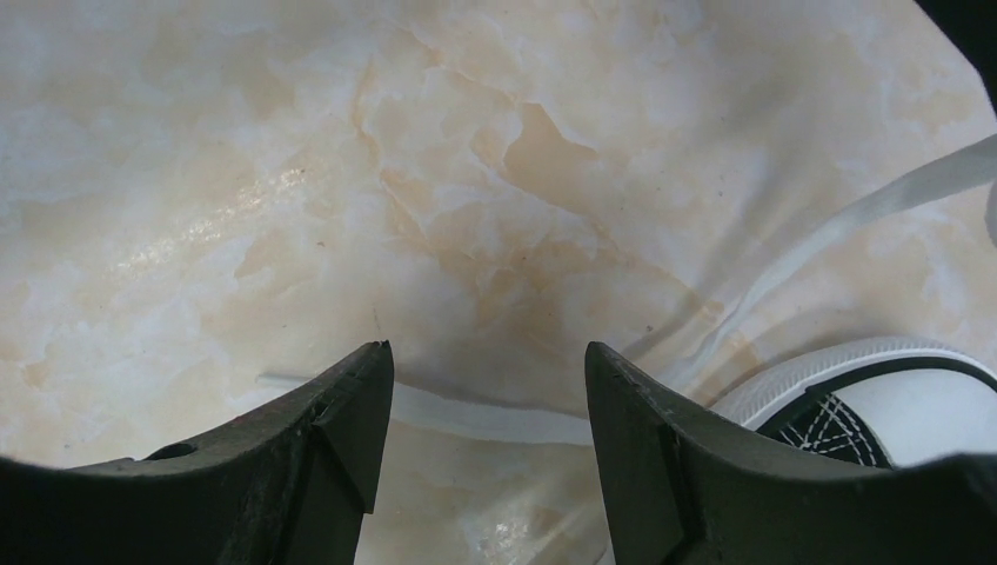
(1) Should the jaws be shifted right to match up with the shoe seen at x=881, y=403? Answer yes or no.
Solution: Yes
